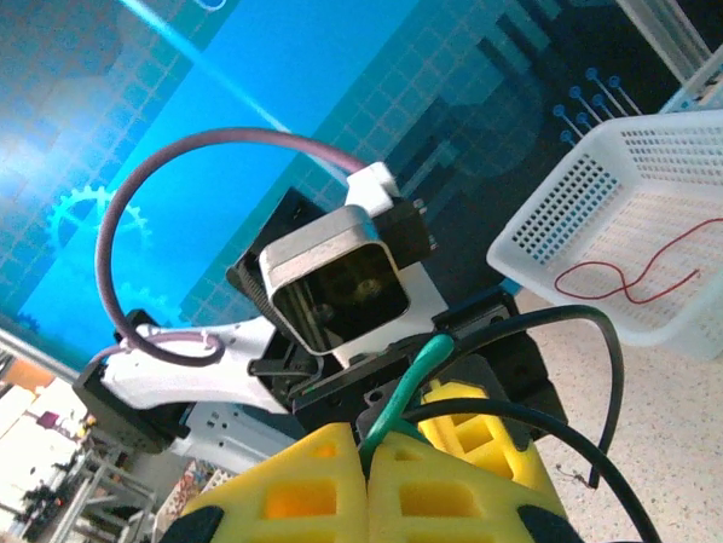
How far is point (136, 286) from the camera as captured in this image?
760mm

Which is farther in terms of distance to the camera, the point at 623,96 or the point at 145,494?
the point at 145,494

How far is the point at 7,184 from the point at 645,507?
89.0 centimetres

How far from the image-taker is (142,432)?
44.0 centimetres

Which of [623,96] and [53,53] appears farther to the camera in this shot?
[623,96]

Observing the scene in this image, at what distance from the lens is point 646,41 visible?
74.9 cm

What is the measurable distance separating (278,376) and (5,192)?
62.9cm

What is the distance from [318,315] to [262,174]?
60.8cm

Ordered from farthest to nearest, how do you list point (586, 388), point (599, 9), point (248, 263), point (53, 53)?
1. point (599, 9)
2. point (53, 53)
3. point (586, 388)
4. point (248, 263)

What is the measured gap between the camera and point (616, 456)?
1.530 feet

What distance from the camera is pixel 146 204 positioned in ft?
2.380

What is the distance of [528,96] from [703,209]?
312 mm

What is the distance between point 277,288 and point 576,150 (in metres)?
0.661

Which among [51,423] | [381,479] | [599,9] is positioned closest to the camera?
[381,479]

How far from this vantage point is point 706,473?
395mm

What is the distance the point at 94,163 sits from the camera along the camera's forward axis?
69.9 cm

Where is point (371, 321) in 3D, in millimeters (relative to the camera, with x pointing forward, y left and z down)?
(175, -4, 18)

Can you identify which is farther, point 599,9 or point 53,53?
point 599,9

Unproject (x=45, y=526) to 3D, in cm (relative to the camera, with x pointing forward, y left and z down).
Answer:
(345.6, 235.0, 189.7)

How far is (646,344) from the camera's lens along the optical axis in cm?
39.7

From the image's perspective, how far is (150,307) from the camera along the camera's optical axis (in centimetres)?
77.4

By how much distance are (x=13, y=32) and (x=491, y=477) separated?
0.825 metres

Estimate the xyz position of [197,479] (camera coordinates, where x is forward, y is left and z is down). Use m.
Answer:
(1.056, 0.370, 0.470)
